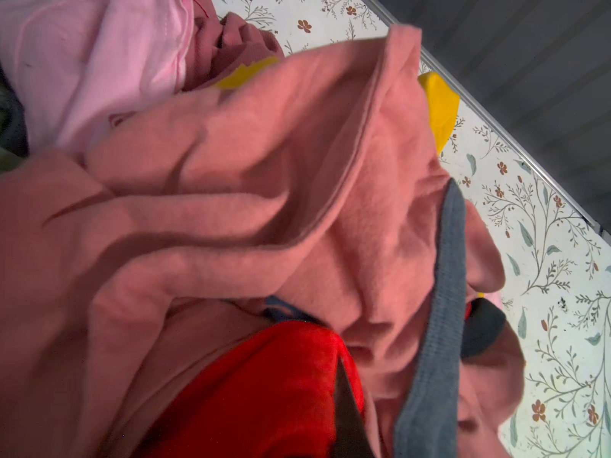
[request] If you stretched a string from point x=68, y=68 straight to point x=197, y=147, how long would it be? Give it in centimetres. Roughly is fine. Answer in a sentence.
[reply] Taking depth into account, point x=68, y=68 and point x=197, y=147 are 11 centimetres apart.
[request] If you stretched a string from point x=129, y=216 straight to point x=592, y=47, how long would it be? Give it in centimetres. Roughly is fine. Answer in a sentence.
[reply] Taking depth into account, point x=129, y=216 and point x=592, y=47 are 48 centimetres apart.
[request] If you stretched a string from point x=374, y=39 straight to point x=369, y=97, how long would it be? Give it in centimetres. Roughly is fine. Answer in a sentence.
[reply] Taking depth into account, point x=374, y=39 and point x=369, y=97 are 2 centimetres apart.
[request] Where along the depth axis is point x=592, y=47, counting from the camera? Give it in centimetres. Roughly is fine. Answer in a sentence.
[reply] Point x=592, y=47 is at a depth of 28 centimetres.
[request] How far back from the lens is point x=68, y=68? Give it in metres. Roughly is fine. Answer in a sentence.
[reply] From the viewpoint of this photo, point x=68, y=68 is 0.15 metres away.
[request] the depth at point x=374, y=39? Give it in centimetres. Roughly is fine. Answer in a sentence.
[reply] Measured from the camera, point x=374, y=39 is 9 centimetres away.
